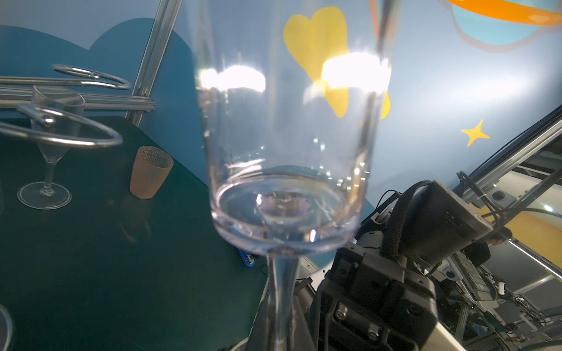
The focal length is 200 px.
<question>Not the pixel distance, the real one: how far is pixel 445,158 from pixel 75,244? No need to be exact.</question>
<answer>95 cm</answer>
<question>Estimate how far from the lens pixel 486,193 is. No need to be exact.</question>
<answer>60 cm</answer>
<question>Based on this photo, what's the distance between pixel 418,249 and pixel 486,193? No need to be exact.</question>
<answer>66 cm</answer>
